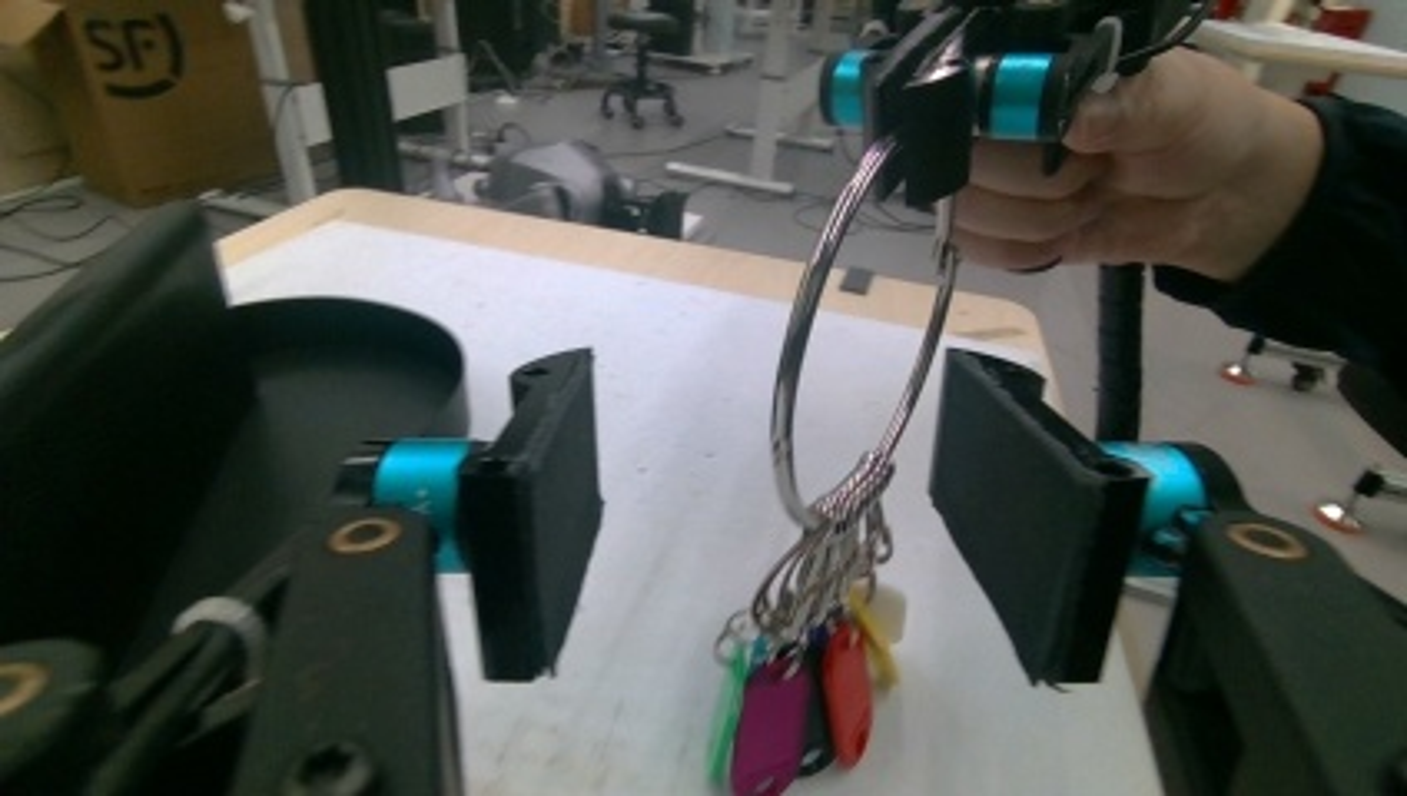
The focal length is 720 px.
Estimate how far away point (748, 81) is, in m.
4.310
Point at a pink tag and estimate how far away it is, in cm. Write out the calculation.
Position in the image: (768, 741)
Edges: (741, 723), (801, 731)
Size in the image = sqrt((801 - 741)**2 + (731 - 723)**2) = 61 px
Physical size ~ 1.6 cm
Depth = focal length * physical size / size in the image = 720 * 1.6 / 61 = 18.9 cm
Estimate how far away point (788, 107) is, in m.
2.671
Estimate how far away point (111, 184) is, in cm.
204.4
